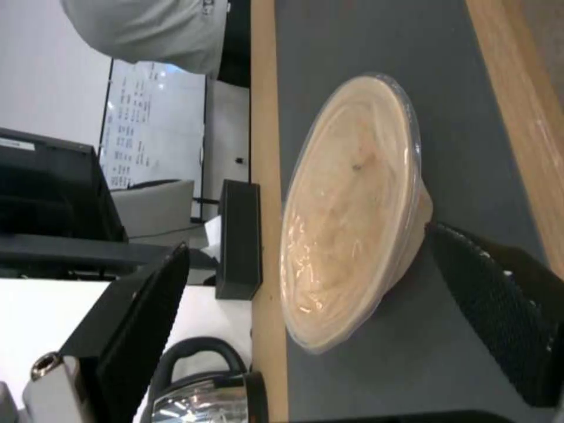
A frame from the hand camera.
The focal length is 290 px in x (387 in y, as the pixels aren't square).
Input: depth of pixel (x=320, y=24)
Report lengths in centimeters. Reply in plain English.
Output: Pixel (x=320, y=24) is at a depth of 46.6cm.
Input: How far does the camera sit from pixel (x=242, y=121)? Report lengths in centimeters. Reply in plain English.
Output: The z-distance from the camera to pixel (x=242, y=121) is 328.2cm.
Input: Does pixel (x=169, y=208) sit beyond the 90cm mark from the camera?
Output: Yes
